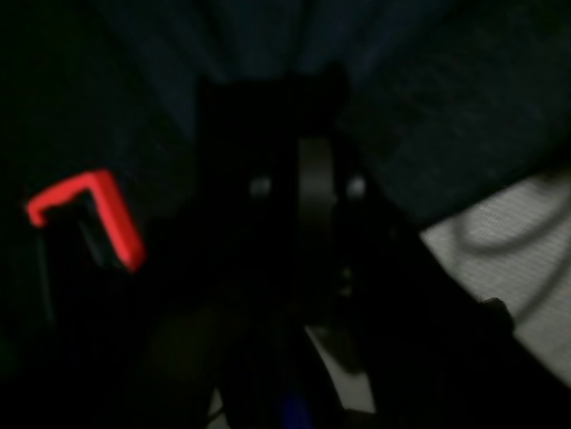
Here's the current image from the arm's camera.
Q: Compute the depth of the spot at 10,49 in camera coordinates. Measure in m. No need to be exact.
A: 0.14
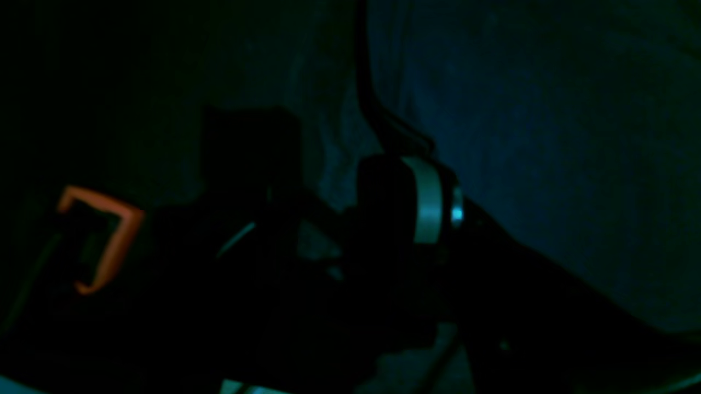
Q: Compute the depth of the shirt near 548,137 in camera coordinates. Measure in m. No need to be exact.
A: 0.15
